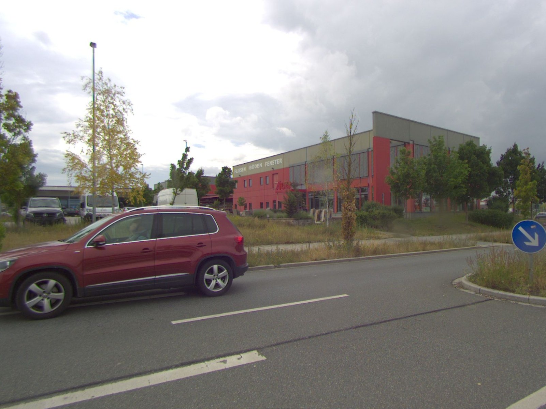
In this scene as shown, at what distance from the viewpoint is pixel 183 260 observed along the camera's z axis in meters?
5.99

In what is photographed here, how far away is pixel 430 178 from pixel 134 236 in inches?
1095

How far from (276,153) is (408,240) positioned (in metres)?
47.7

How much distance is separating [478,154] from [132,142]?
3049 centimetres

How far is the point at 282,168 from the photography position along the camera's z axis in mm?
61179

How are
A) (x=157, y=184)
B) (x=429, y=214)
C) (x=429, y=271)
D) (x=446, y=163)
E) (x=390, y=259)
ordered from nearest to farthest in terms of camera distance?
(x=429, y=271) → (x=390, y=259) → (x=446, y=163) → (x=429, y=214) → (x=157, y=184)

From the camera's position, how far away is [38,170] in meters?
18.8

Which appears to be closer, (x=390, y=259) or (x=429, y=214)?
(x=390, y=259)

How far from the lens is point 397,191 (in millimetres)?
26931

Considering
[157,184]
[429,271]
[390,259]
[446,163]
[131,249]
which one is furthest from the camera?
[157,184]

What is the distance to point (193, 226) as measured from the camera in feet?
20.5

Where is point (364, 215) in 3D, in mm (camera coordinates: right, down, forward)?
(7925, 947, 28610)

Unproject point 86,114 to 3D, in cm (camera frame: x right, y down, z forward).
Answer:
(-802, -373, 1487)

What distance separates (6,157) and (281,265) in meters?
7.33

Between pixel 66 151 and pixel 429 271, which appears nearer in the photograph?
pixel 429 271

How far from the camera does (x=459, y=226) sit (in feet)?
97.8

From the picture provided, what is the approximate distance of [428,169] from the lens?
28812mm

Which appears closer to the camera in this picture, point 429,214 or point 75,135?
point 75,135

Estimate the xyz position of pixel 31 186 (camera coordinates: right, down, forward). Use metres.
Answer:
(-12.94, -0.94, 18.59)

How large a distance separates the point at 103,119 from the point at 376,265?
1306 cm

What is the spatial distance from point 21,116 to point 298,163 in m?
49.5

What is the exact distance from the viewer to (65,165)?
1405 cm

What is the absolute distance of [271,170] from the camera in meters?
64.0
